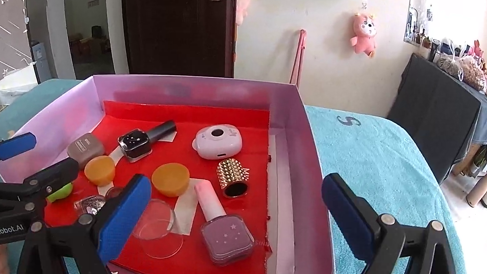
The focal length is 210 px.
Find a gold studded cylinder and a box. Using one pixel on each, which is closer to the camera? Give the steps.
Gold studded cylinder: at (232, 175), depth ≈ 17.7 cm
Box: at (299, 265), depth ≈ 11.5 cm
Comparison: 11.5 < 17.7
Closer to the camera: box
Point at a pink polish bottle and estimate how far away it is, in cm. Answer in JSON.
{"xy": [228, 239], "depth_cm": 12.9}
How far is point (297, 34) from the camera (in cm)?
105.6
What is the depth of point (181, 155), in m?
0.230
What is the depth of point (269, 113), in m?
0.256
